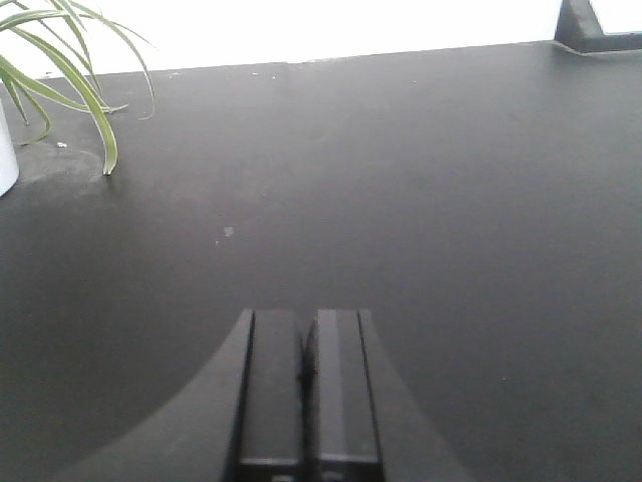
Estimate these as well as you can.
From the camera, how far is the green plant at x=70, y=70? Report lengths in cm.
51.0 centimetres

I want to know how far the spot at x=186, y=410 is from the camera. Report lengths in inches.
3.2 inches

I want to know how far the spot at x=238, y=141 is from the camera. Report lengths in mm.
565 millimetres

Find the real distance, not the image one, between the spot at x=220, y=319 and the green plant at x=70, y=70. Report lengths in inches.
13.5 inches

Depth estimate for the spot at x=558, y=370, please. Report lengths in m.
0.267 metres

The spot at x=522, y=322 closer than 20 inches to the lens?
yes

